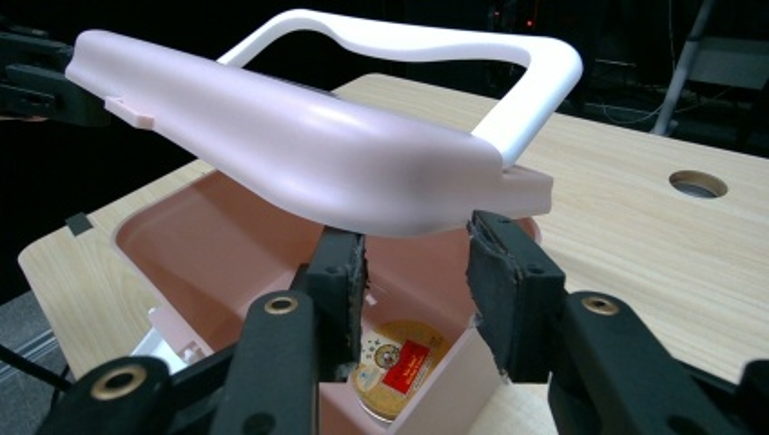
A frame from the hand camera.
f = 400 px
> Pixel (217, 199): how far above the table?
Roughly 108 millimeters
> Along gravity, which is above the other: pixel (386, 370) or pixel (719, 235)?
Pixel (386, 370)
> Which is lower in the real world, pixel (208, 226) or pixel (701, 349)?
Pixel (701, 349)
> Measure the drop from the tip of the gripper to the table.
Roughly 190 millimeters
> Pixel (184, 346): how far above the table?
Roughly 127 millimeters
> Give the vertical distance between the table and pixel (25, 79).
Roughly 215 millimeters
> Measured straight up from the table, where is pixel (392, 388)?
Roughly 25 millimeters
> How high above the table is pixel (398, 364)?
Roughly 25 millimeters
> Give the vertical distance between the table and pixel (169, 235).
Roughly 103 millimeters
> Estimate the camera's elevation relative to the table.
Roughly 268 millimeters
